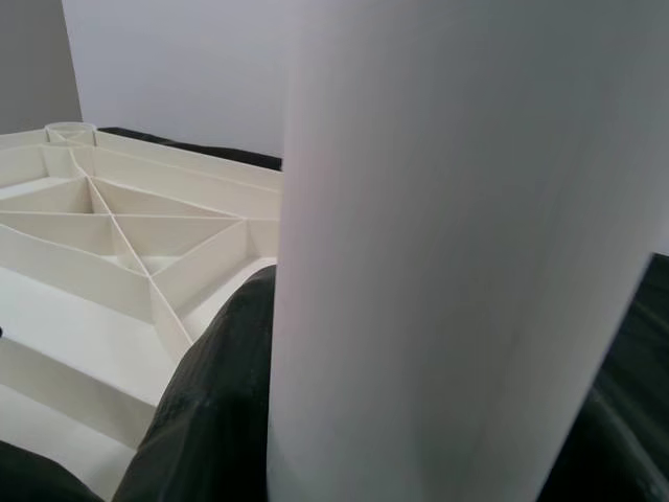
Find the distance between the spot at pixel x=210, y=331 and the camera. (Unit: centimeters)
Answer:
6.6 centimetres
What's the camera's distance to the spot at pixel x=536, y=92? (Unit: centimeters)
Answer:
4.6 centimetres
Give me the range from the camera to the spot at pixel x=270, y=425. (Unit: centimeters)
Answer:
5.9 centimetres
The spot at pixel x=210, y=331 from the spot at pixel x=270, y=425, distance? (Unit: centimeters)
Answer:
1.7 centimetres
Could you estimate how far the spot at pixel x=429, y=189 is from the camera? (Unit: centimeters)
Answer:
5.1 centimetres
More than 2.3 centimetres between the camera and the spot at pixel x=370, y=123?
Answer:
yes
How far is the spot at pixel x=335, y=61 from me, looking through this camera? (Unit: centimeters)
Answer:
5.2 centimetres
